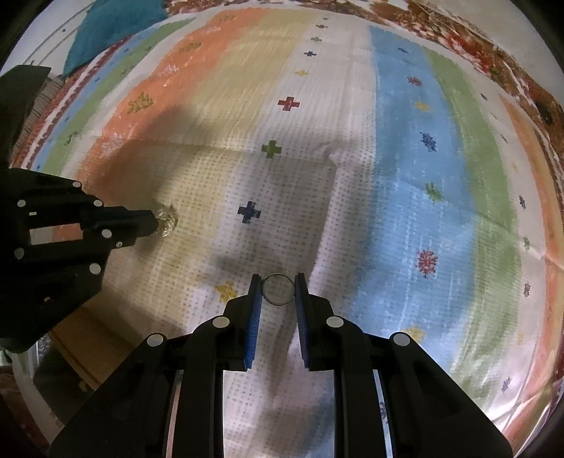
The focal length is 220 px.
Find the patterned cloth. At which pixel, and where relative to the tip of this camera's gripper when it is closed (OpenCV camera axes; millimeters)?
(353, 148), offset (57, -103, 32)

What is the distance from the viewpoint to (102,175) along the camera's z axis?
0.167 metres

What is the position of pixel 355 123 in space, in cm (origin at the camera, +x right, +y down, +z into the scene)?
(6.6, -9.6, 17.0)

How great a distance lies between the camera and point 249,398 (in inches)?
4.40

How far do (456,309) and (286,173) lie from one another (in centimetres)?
17.7

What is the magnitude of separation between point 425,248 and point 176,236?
188 mm

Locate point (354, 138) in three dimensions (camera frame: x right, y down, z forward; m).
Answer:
(0.062, -0.077, 0.164)

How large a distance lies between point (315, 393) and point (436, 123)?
0.279 meters

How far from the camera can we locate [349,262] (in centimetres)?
13.7

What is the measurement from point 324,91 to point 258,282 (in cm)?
19.1

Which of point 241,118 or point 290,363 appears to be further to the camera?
point 241,118

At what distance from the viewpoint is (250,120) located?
176 mm

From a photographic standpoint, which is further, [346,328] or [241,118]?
[241,118]

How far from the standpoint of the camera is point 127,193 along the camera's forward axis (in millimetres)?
161

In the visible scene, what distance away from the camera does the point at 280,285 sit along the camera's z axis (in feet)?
0.445

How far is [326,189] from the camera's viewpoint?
15.1cm

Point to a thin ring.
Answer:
(279, 290)

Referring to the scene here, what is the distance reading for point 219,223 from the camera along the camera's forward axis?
0.493ft
